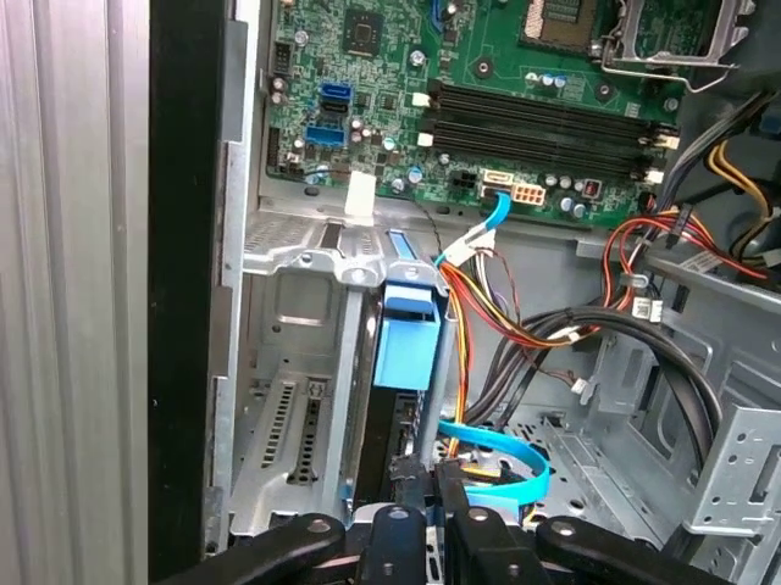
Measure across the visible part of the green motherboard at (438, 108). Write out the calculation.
Actual size: about 24.5 cm
Opposite edges: (270, 104), (675, 115)
Apparent size = sqrt((675 - 270)^2 + (115 - 104)^2) = 405 px
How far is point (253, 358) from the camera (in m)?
0.336
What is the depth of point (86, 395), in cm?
34.1
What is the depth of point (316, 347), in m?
0.339
